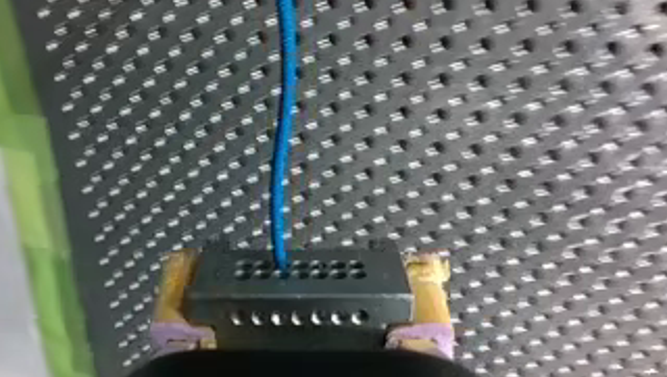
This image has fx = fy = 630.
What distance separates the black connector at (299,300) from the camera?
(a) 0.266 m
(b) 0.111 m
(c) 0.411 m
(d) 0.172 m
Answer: (b)
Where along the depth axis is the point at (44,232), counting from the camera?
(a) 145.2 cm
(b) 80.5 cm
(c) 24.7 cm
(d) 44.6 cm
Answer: (d)
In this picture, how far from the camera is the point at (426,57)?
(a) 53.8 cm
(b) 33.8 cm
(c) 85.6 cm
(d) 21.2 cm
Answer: (b)
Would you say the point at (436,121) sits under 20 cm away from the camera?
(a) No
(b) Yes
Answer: (a)
